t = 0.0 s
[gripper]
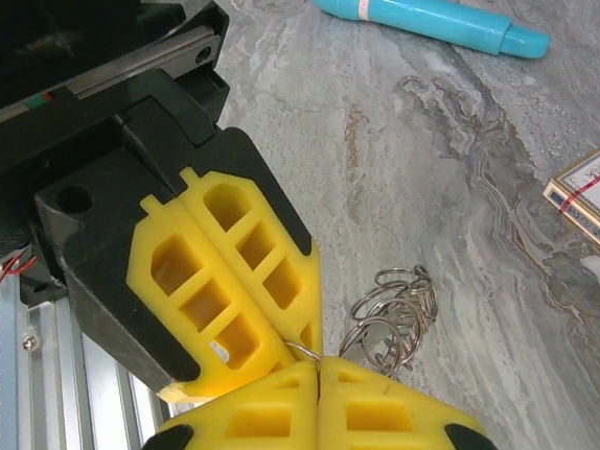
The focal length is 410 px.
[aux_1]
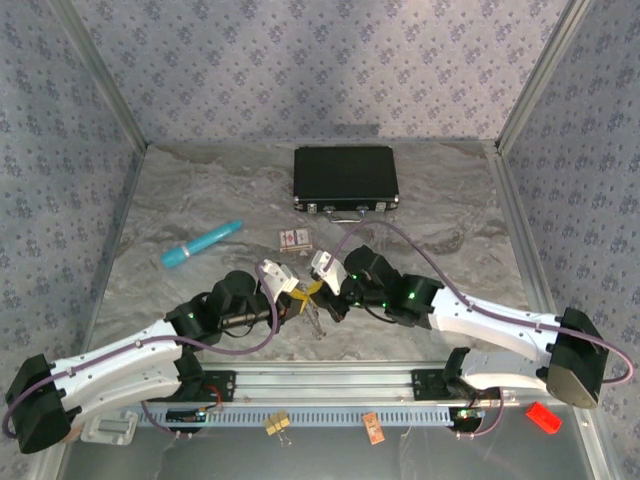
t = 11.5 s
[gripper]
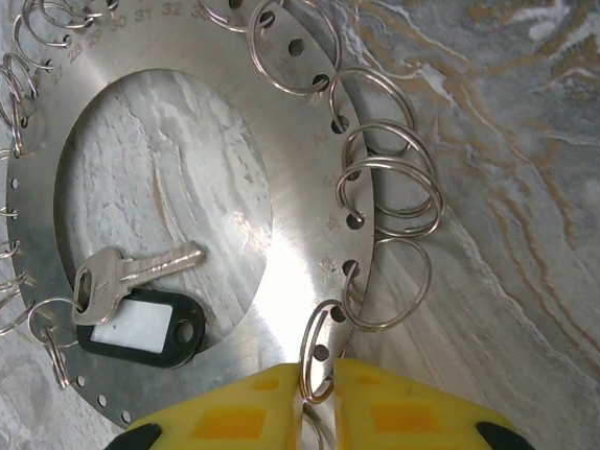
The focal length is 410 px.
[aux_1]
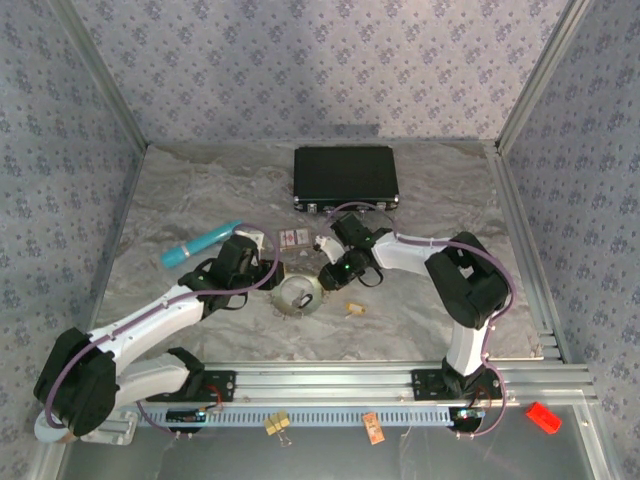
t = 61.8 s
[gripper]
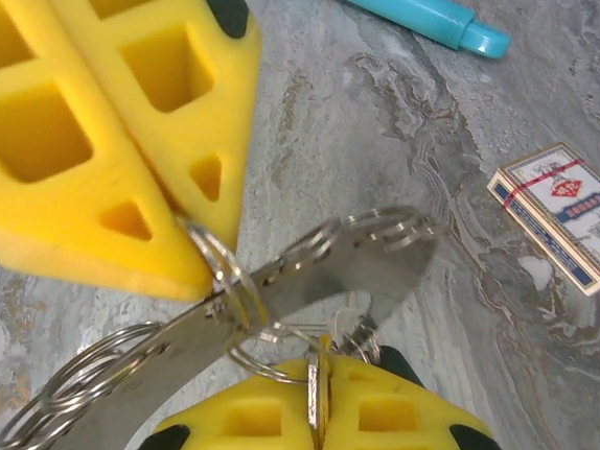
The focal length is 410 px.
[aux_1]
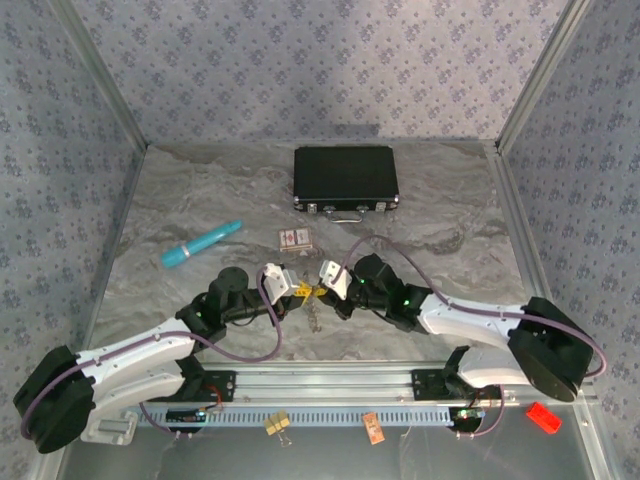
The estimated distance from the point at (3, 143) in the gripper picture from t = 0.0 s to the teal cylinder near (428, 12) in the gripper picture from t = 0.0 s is 38.6cm.
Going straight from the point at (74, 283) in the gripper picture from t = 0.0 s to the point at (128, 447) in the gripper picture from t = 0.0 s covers 22.8cm.
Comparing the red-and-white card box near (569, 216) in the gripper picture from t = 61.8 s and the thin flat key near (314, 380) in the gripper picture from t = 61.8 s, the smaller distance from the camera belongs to the thin flat key.
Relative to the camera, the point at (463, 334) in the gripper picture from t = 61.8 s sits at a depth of 21.1cm.
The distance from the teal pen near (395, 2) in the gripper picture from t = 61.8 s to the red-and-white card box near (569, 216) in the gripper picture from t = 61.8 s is 23.4cm.
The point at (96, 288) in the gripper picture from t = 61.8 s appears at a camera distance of 22.3cm.
